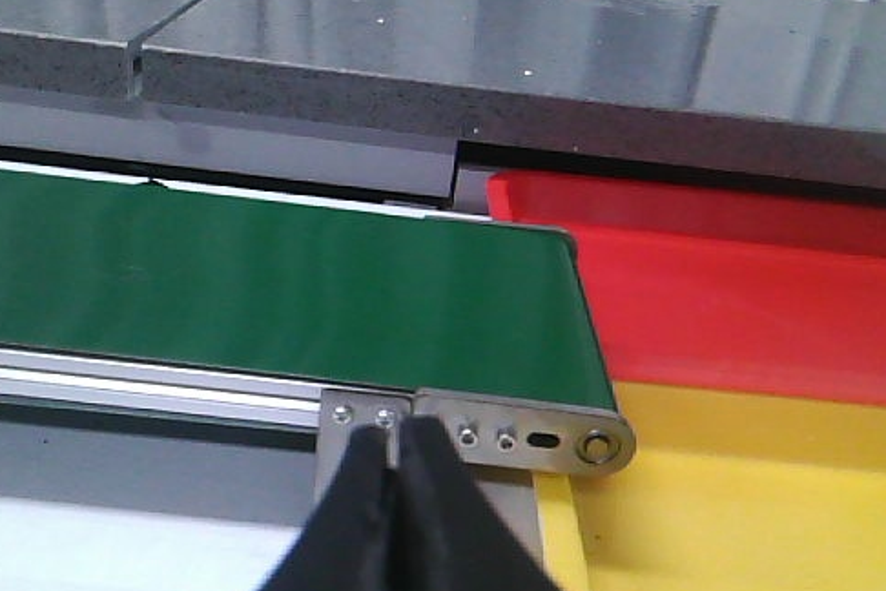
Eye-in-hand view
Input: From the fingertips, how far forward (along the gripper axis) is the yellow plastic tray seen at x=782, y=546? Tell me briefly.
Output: 202mm from the fingertips.
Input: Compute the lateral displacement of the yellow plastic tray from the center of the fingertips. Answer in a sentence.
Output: That's 154mm to the right.
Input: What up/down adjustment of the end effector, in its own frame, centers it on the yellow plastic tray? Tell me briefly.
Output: 170mm down relative to the gripper axis.
